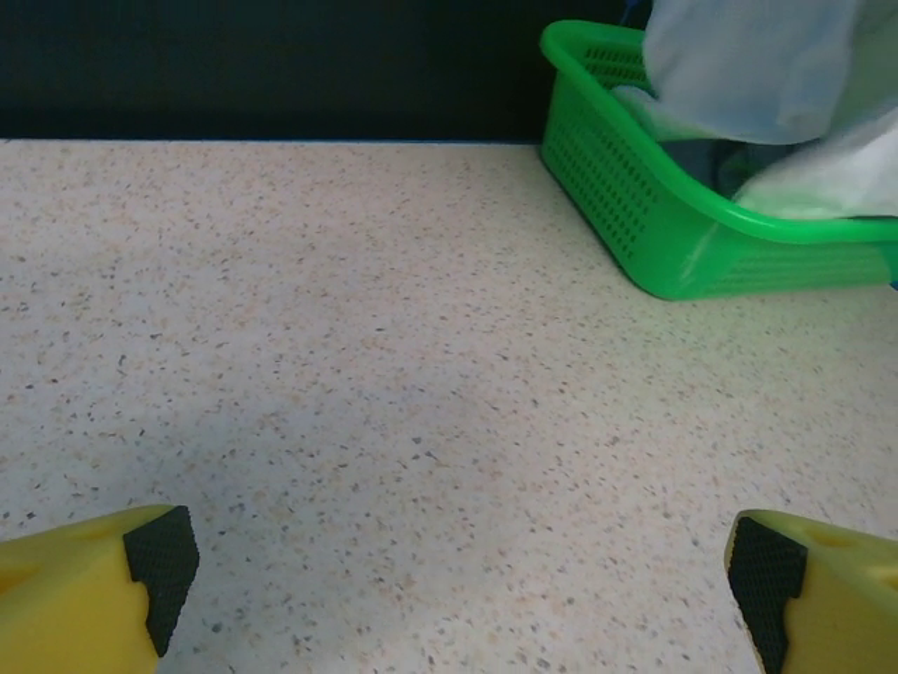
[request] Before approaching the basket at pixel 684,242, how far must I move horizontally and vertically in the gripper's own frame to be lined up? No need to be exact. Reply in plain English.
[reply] To center the basket at pixel 684,242 on the tool axis, the gripper moves 14 centimetres to the right and 3 centimetres down.
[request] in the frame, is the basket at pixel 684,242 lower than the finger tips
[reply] No.
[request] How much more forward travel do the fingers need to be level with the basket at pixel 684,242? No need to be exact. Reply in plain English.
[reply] The fingertips would draw even with the basket at pixel 684,242 after a forward move of 26 centimetres.
